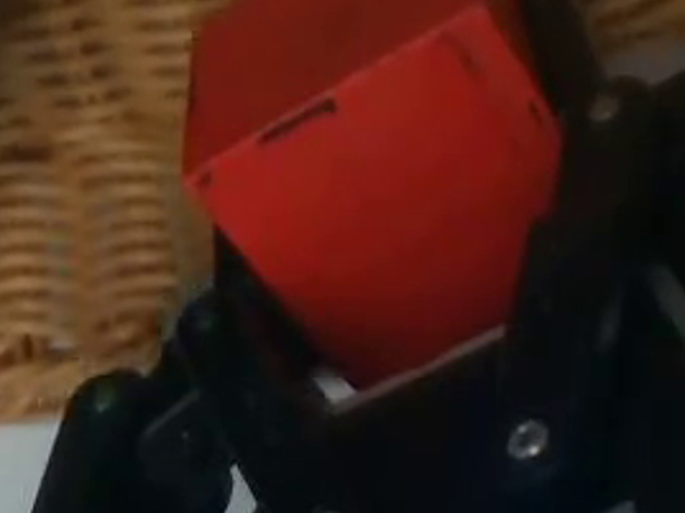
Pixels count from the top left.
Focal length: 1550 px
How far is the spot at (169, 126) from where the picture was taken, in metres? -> Looks like 0.303 metres.
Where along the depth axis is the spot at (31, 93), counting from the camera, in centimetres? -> 30.0 centimetres or so.
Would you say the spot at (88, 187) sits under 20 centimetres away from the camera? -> no
